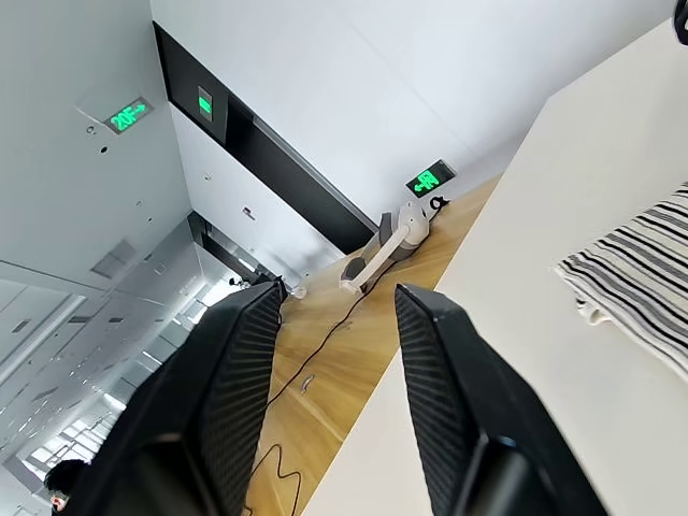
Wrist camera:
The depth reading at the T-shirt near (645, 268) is 28.7 cm.
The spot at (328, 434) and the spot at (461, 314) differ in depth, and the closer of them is the spot at (461, 314).
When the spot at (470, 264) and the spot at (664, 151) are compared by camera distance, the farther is the spot at (470, 264).
